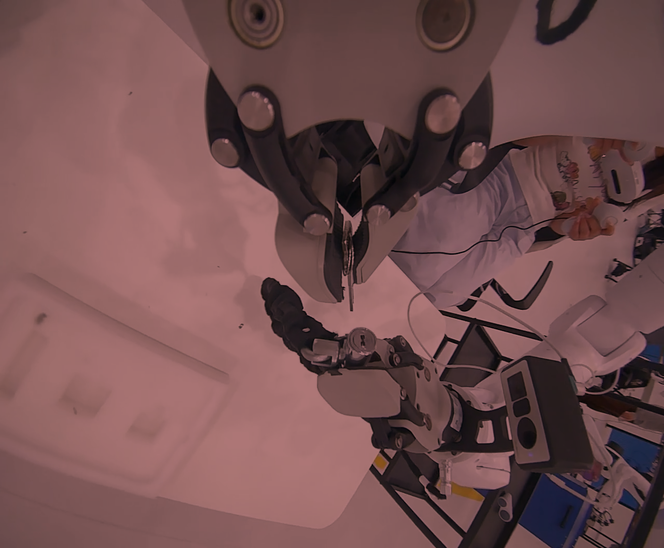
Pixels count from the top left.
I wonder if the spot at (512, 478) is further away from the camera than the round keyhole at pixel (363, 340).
yes

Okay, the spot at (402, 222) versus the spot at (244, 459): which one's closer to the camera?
the spot at (402, 222)

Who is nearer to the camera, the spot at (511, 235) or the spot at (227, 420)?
the spot at (227, 420)

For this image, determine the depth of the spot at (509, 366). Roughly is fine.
0.18 metres

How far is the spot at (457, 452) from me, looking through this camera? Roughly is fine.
0.23 metres

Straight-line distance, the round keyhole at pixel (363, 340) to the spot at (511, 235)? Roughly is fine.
0.85 metres

